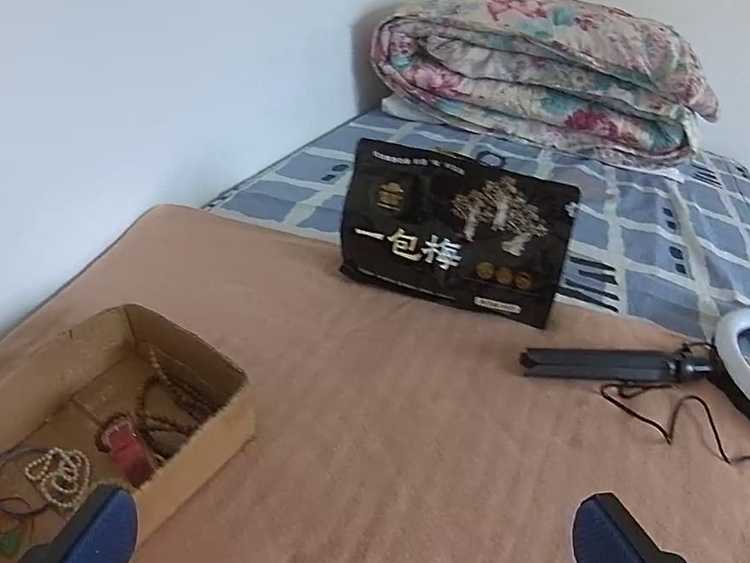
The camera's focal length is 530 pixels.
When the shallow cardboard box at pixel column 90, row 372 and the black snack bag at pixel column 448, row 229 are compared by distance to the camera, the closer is the shallow cardboard box.
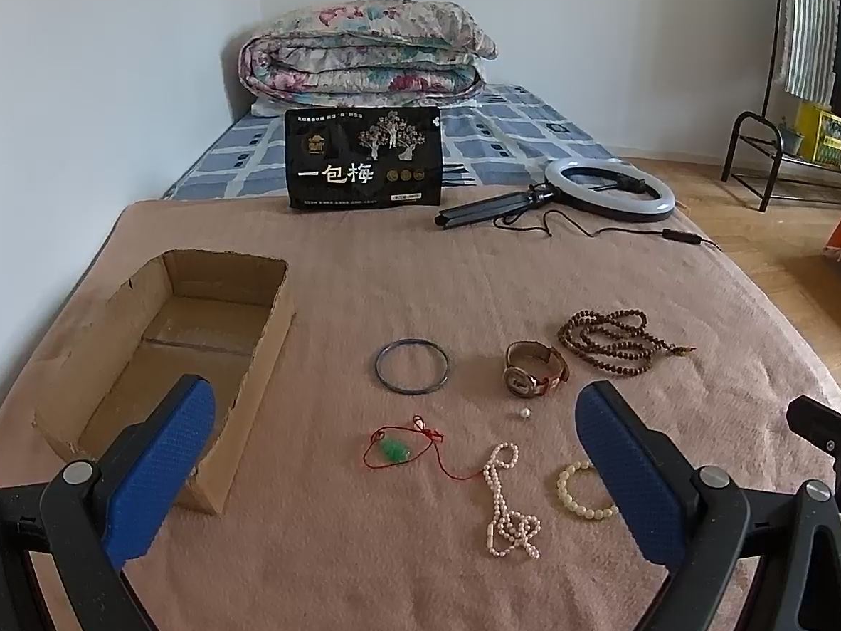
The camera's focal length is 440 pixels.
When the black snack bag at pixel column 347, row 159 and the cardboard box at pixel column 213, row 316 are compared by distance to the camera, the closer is the cardboard box.
